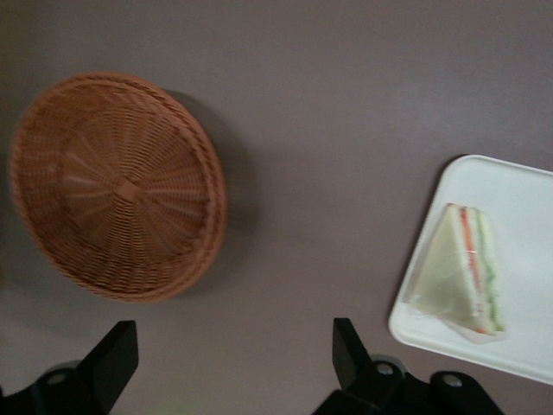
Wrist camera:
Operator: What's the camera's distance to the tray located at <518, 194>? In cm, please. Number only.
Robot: 39.8
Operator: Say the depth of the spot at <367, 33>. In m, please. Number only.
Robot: 0.380
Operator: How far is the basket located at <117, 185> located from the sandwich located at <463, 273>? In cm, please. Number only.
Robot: 47.4
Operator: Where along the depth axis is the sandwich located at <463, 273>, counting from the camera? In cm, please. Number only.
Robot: 42.8
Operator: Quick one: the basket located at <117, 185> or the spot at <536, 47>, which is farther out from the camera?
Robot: basket located at <117, 185>
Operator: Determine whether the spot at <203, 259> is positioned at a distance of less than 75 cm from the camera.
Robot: yes
